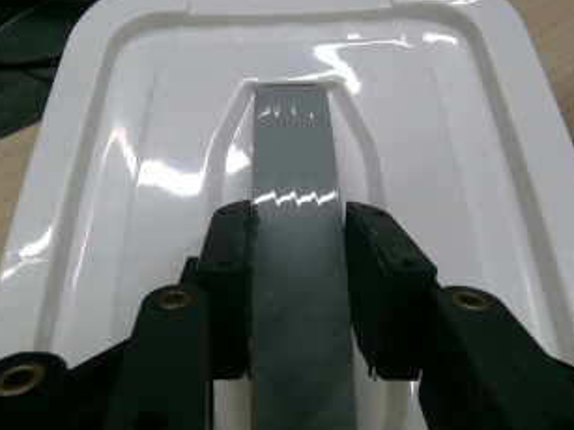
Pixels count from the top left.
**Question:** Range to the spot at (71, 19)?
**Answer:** The depth is 158.1 centimetres.

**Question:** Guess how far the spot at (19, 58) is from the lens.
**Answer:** 146.1 centimetres.

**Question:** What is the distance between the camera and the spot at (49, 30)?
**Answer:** The spot at (49, 30) sits about 154.7 centimetres away.

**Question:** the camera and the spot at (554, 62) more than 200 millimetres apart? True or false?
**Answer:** True.

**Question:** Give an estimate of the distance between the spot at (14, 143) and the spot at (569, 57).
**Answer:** It's about 53.3 centimetres.

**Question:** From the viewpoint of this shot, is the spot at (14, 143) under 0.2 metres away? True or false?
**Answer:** False.

